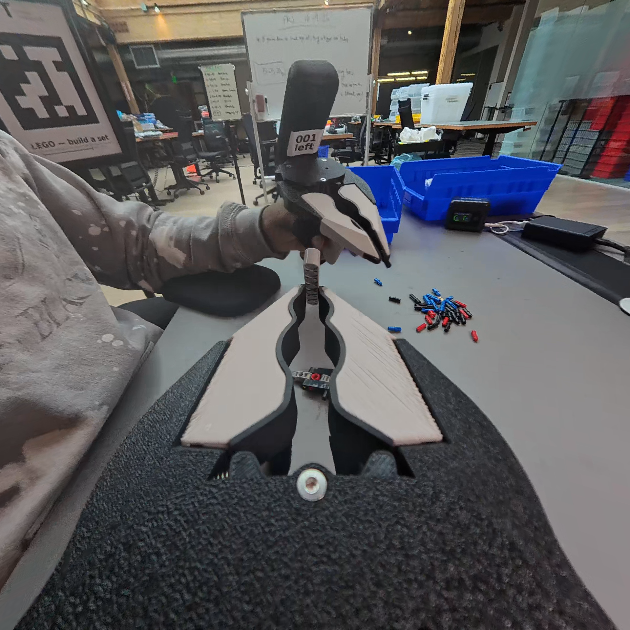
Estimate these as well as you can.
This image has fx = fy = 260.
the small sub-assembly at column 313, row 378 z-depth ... 9.9 in
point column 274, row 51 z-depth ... 74.3 in
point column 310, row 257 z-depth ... 4.7 in
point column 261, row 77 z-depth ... 77.2 in
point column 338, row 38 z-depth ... 73.8 in
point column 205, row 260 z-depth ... 15.4 in
